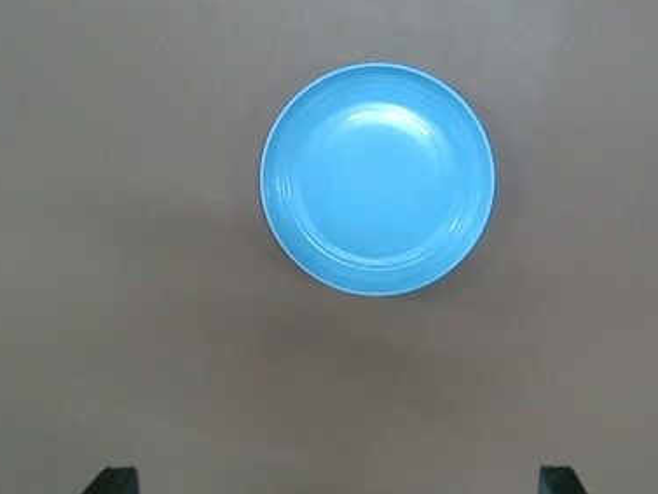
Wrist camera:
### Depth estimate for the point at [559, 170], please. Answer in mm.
Maybe 580 millimeters.

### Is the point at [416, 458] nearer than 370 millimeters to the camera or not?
no

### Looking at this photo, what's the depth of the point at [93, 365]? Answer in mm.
Close to 649 millimeters.

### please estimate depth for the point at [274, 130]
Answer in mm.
It's roughly 563 millimeters from the lens.

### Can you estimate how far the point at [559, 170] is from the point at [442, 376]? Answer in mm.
Around 217 millimeters, point to point.

